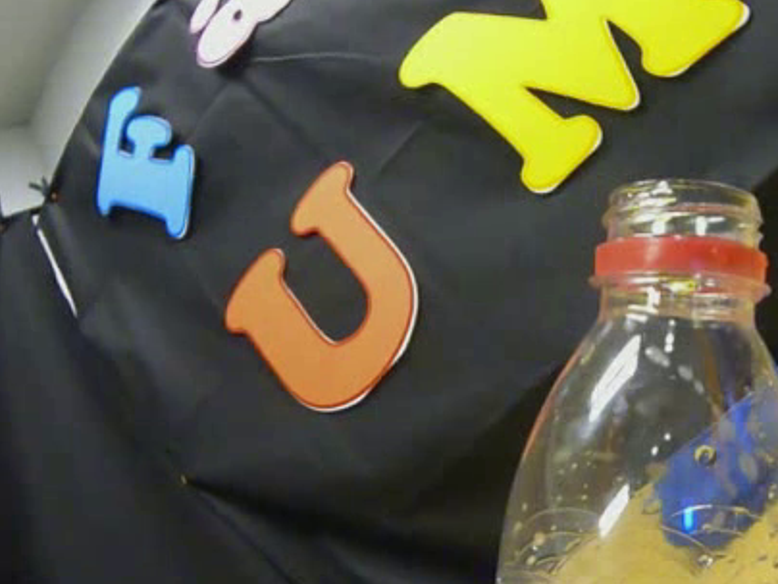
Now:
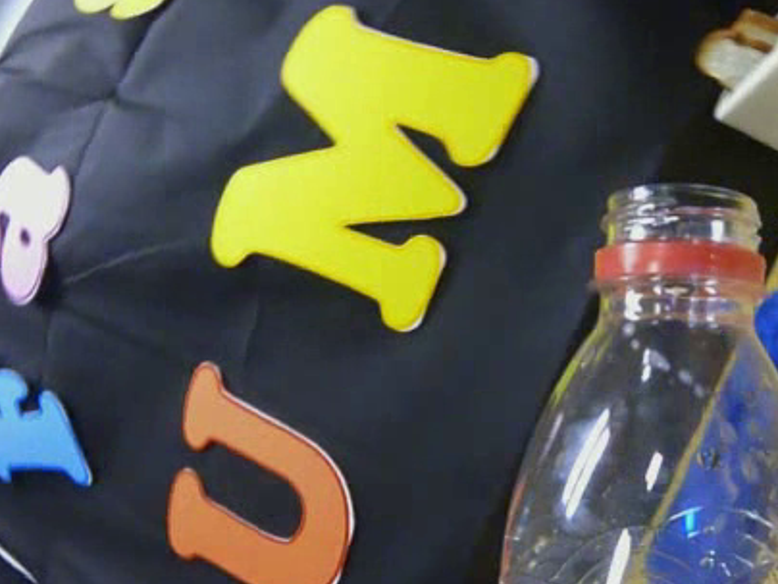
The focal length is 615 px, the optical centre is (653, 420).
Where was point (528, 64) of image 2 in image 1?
[741, 9]
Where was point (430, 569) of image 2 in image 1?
[447, 422]
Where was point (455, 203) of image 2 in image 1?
[629, 100]
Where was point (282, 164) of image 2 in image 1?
[493, 20]
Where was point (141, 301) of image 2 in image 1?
[314, 95]
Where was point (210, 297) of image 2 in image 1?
[378, 109]
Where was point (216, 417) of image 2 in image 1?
[329, 211]
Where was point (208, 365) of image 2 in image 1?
[345, 165]
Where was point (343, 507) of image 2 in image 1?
[403, 329]
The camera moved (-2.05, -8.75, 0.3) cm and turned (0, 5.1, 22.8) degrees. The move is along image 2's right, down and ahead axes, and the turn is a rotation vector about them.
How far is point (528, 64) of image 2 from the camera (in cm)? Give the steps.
In image 1: (741, 9)
Lens distortion: too large to triangulate
Estimated depth ≈ 51.9 cm
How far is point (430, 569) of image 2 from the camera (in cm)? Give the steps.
In image 1: (447, 422)
Lens distortion: too large to triangulate
Estimated depth ≈ 65.3 cm
